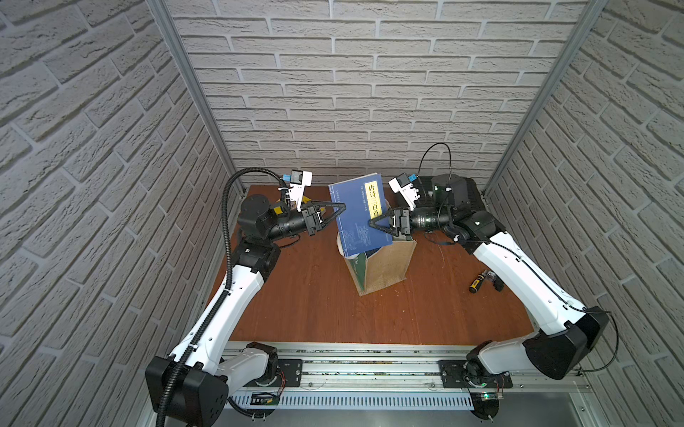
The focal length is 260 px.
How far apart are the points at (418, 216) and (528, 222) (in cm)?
65.1
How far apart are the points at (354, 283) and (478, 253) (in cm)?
52.1
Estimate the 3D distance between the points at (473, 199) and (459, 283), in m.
0.381
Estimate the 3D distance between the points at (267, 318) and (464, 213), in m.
0.699
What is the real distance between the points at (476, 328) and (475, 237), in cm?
50.7
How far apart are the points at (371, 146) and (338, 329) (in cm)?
72.4
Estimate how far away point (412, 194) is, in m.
0.620
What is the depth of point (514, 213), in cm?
108.1
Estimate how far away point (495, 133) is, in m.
1.034
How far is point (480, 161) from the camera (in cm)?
114.6
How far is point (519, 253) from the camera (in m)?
0.475
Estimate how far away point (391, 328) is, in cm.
84.4
